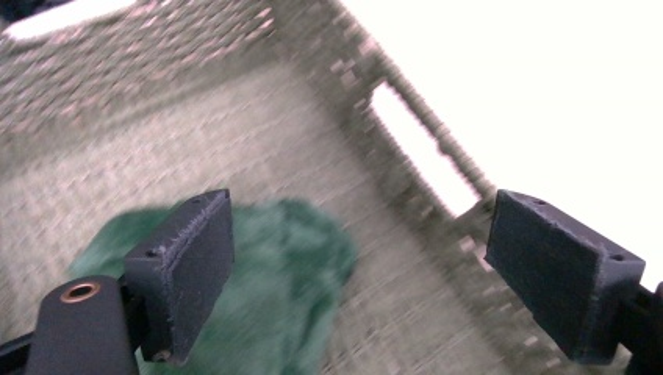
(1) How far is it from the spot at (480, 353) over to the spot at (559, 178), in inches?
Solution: 6.0 inches
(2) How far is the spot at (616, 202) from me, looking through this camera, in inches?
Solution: 10.3 inches
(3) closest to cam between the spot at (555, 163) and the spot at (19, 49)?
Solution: The spot at (19, 49)
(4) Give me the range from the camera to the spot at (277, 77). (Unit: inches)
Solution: 11.5 inches
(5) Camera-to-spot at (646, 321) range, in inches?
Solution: 2.4 inches
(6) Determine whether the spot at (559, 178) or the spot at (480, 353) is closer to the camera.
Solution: The spot at (480, 353)
